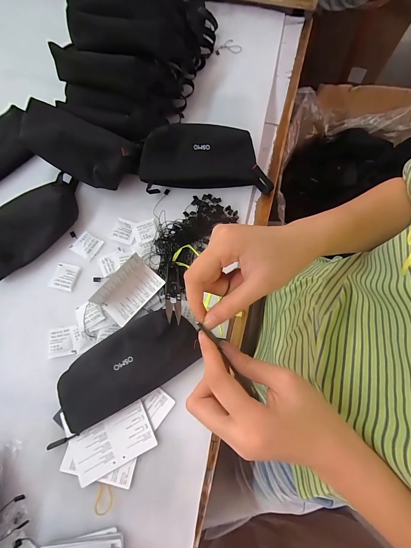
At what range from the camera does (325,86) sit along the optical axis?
77.1cm

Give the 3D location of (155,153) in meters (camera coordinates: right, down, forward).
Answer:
(-0.077, -0.185, 0.396)

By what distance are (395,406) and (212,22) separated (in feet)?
2.502

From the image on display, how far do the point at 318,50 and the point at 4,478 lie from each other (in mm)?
1749

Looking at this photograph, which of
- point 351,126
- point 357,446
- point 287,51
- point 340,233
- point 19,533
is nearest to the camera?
point 357,446

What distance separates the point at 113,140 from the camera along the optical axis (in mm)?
395

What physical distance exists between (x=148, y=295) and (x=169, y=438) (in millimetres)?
190

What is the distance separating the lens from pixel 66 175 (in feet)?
1.430

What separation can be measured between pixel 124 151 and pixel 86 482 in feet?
1.465

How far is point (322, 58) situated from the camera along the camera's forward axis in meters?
1.272

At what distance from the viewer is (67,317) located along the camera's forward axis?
1.248 ft

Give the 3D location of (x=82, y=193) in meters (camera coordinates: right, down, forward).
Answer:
(-0.213, -0.139, 0.446)

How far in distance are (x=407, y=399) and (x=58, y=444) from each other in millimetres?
380

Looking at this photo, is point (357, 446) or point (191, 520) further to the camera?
point (191, 520)

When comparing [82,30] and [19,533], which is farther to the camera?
[82,30]

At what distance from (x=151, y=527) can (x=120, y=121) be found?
0.570 meters

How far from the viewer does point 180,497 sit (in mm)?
312

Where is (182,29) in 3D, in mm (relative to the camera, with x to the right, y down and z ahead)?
(-39, -418, 440)

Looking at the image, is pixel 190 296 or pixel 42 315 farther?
pixel 42 315

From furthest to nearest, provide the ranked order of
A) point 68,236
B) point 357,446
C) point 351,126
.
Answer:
point 351,126 → point 68,236 → point 357,446

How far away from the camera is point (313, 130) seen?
0.901 meters

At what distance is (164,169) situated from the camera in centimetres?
40.7

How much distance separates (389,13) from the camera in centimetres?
115.6
